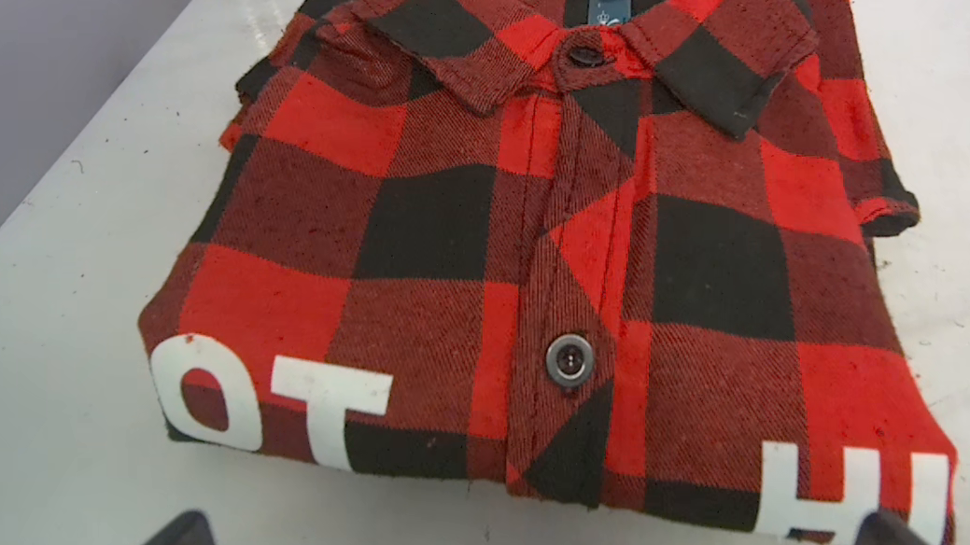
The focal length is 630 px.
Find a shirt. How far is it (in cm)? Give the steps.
Pixel: (527, 261)
Opposite edges: (209, 206), (869, 243)
Size in the image = √((869 - 209)² + (243 - 206)²) = 661 px
True size ≈ 18.8 cm
Depth = focal length · true size / size in the image = 630 · 18.8 / 661 = 17.9 cm
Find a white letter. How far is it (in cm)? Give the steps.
Pixel: (341, 390)
Opposite edges: (316, 461), (334, 365)
Size in the image = √((334 - 316)² + (461 - 365)²) = 98 px
True size ≈ 2.5 cm
Depth = focal length · true size / size in the image = 630 · 2.5 / 98 = 16.1 cm
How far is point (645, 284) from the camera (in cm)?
16.3
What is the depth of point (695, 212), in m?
0.177
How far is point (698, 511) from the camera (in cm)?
15.0
